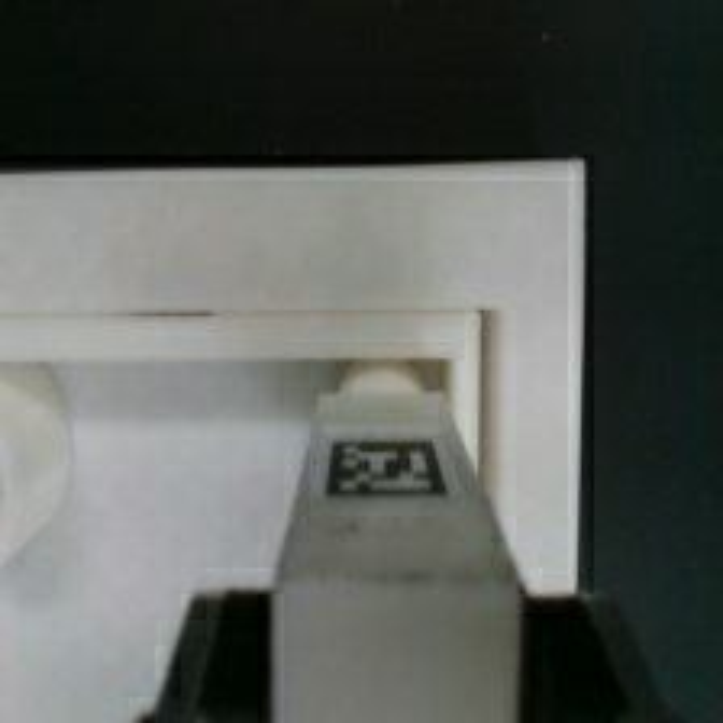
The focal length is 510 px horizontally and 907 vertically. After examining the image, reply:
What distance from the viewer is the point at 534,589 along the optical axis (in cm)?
12.8

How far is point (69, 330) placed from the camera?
127mm

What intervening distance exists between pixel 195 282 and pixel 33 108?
0.227 feet

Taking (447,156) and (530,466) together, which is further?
(447,156)

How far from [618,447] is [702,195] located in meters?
0.05

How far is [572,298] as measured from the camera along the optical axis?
0.12 m

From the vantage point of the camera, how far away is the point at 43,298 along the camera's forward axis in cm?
12.6

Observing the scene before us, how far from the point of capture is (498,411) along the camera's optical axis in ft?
0.41

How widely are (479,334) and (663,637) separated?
0.09m

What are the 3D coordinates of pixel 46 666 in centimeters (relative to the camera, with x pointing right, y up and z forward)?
(-10.4, -5.7, 16.5)

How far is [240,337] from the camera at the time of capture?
0.416 ft

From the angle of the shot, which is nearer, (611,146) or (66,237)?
(66,237)

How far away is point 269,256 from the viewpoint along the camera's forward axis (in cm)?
12.4

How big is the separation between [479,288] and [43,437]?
0.12 m

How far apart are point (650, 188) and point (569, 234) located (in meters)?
0.04

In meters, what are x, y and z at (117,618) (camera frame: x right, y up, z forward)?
(-0.079, -0.047, 0.162)

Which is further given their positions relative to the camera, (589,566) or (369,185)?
(589,566)

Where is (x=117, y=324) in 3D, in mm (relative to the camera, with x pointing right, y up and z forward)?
(-62, 4, 127)

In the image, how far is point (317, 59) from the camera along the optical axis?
147mm

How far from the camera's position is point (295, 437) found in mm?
155
